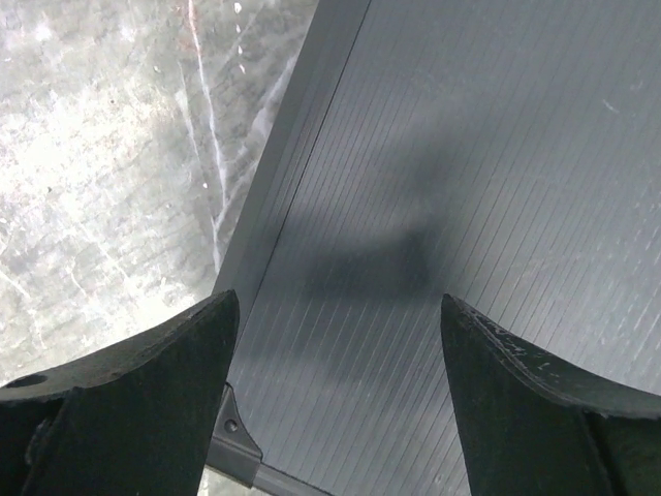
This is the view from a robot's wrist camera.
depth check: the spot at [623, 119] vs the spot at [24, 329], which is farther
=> the spot at [24, 329]
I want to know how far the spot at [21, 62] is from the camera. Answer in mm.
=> 220 mm
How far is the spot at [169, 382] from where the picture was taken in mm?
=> 97 mm
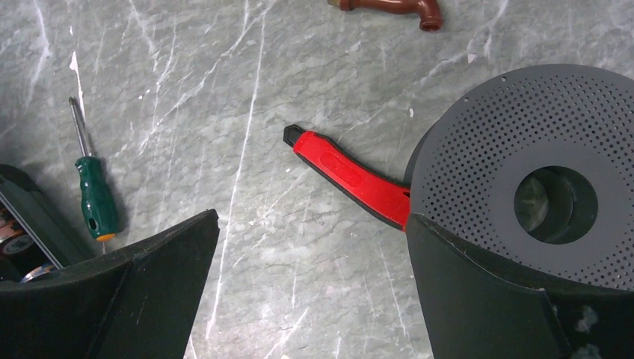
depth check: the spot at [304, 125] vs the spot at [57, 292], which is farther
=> the spot at [304, 125]
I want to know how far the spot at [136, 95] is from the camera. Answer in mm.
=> 344 mm
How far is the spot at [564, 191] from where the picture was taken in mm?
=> 258 mm
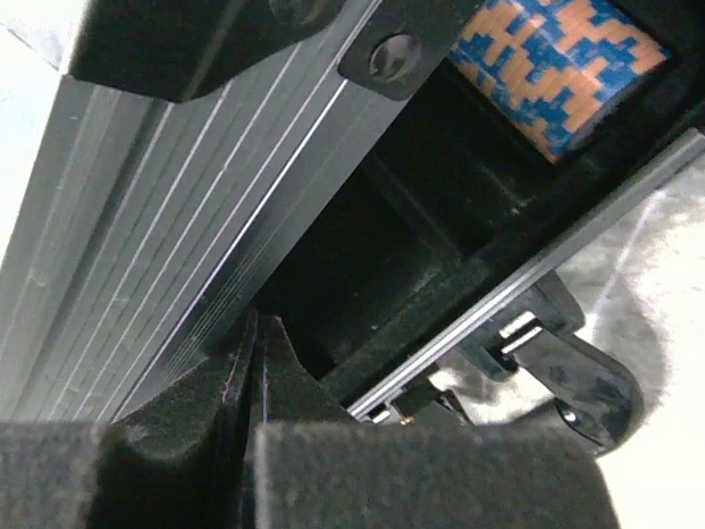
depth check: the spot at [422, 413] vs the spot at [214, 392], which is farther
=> the spot at [422, 413]
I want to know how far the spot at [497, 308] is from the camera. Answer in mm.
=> 181 mm
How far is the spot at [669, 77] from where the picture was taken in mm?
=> 148 mm
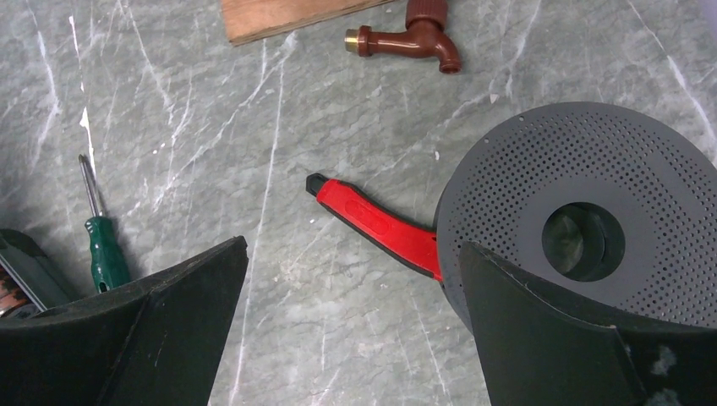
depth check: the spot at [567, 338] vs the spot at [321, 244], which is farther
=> the spot at [321, 244]
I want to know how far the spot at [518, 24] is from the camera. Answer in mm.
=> 343 mm
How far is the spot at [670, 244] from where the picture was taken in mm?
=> 243 mm
